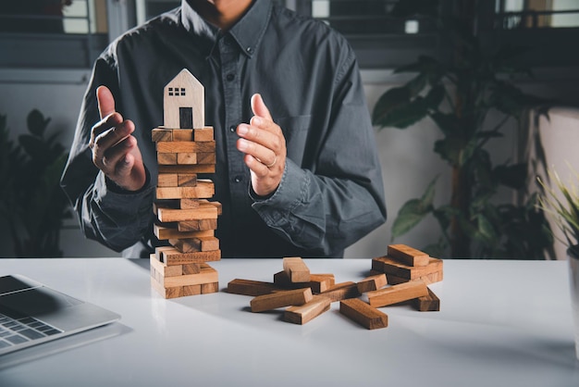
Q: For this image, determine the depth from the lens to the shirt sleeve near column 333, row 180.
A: That's 1.59 metres.
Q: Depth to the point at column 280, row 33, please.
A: Maybe 1.69 metres.
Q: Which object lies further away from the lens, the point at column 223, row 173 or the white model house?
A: The point at column 223, row 173, it's more distant.
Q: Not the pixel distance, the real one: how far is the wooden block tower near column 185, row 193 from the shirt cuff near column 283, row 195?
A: It comes to 0.18 metres.
